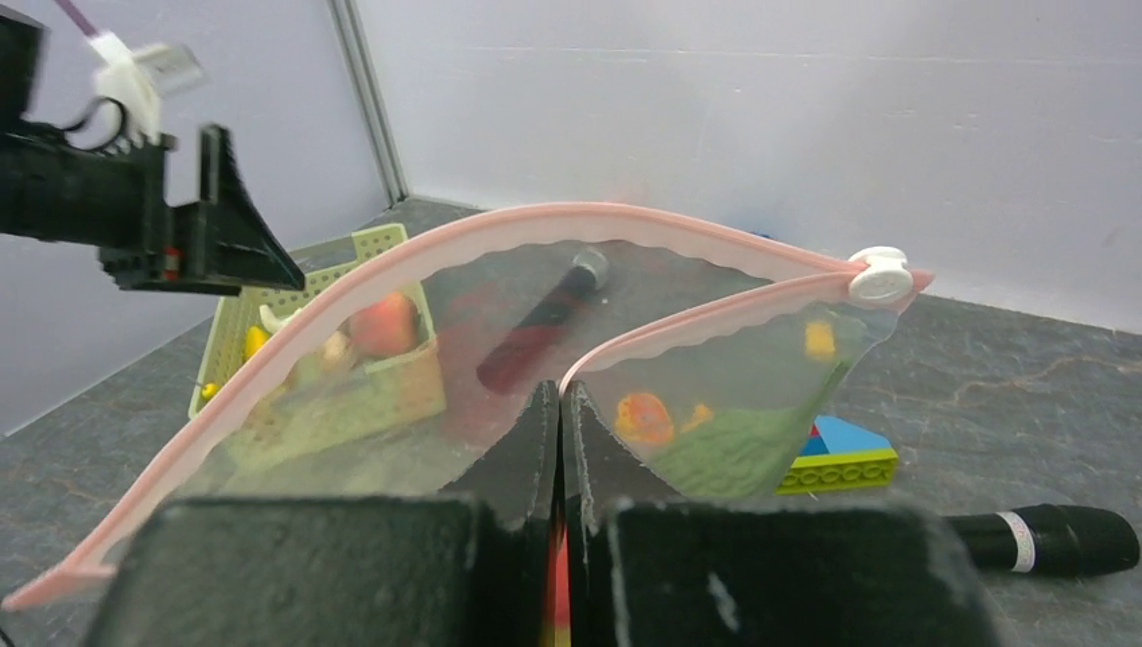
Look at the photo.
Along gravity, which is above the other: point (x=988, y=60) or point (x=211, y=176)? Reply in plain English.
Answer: It's point (x=211, y=176).
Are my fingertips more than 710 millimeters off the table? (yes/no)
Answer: No
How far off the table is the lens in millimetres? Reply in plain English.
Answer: The camera is at 390 millimeters.
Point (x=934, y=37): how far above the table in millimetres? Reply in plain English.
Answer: Its height is 251 millimeters.
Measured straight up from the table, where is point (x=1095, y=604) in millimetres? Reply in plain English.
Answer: It's 0 millimeters up.
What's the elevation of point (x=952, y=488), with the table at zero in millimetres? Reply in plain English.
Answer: It's 0 millimeters up.
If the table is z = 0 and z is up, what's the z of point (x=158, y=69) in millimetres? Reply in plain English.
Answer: It's 328 millimeters up.
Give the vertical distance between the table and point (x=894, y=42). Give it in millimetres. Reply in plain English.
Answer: Its height is 246 millimeters.
